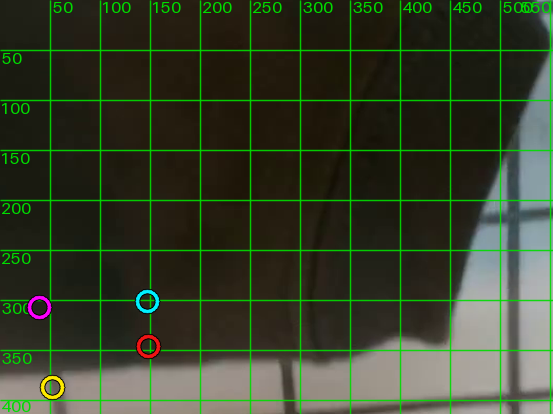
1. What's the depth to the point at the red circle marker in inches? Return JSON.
{"result_in": 7.2}
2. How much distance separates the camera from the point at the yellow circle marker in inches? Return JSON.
{"result_in": 7.7}
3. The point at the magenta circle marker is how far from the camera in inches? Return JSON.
{"result_in": 6.7}
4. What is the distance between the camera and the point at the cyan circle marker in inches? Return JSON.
{"result_in": 6.9}
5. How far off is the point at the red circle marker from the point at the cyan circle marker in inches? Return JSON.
{"result_in": 0.5}
